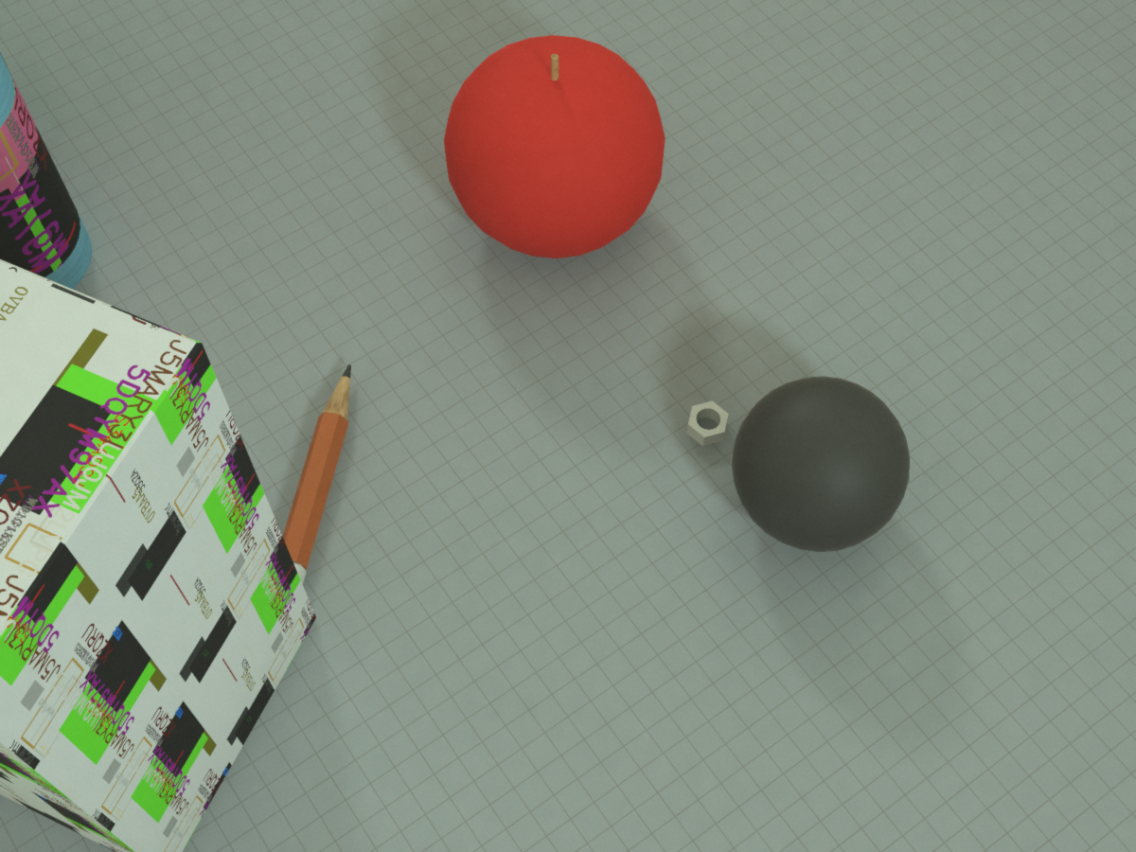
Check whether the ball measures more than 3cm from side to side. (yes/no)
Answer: yes
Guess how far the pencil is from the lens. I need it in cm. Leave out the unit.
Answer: 47.7
